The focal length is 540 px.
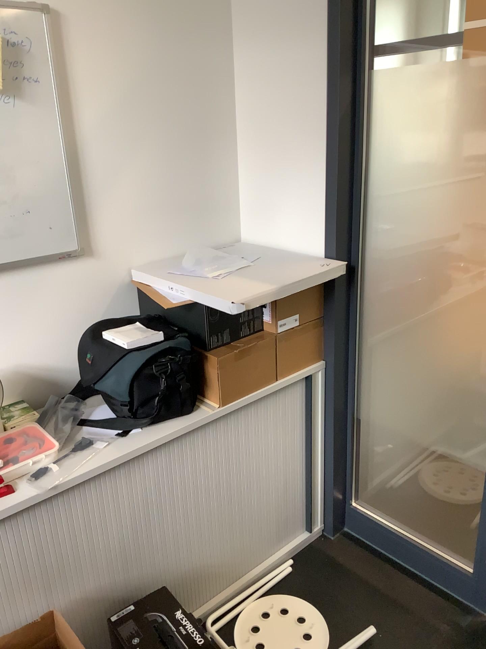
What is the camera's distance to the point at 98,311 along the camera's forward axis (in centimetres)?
182

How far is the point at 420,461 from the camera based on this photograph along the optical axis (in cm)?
262

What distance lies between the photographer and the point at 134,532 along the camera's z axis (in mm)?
1586

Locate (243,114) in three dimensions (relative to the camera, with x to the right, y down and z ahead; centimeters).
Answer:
(0, -75, 198)

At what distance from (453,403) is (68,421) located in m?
1.26

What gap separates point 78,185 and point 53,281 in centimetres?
31

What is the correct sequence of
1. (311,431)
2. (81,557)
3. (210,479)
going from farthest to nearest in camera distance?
(311,431) > (210,479) > (81,557)

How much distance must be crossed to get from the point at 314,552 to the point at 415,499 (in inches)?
22.5

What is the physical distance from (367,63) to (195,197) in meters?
0.73

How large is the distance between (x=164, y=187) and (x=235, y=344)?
0.63 metres

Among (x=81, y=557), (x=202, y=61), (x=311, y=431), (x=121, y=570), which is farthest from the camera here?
(x=311, y=431)

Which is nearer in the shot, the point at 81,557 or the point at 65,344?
the point at 81,557

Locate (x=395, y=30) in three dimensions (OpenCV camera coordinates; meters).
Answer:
(0.74, -1.38, 2.59)

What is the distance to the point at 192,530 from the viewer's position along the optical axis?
5.76ft

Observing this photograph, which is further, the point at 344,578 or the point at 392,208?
the point at 344,578

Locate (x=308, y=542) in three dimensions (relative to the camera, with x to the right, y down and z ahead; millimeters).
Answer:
(269, 904, 2164)

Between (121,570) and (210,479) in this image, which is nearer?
(121,570)

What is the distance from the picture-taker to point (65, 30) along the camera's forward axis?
1.53 metres

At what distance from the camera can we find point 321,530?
7.18 ft

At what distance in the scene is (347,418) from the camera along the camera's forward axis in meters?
2.07

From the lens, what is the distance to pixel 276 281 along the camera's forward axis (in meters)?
1.64

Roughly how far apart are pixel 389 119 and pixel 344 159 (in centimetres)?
22

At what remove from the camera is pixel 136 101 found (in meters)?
1.74
